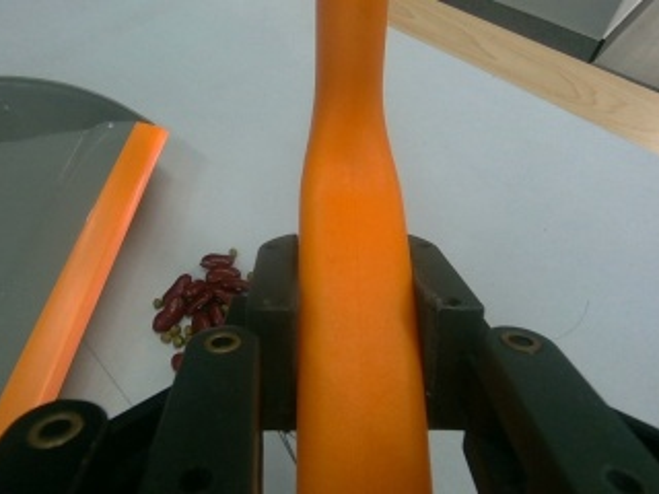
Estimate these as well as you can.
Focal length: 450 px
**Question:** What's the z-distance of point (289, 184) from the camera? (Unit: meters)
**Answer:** 0.243 m

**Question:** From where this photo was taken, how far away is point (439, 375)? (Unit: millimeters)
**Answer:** 80 mm

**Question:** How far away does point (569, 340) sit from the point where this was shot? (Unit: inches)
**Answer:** 7.8 in

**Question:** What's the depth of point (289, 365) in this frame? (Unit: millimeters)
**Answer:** 79 mm

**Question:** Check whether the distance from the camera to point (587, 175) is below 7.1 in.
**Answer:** No

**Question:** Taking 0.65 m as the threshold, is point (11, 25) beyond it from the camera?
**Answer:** No

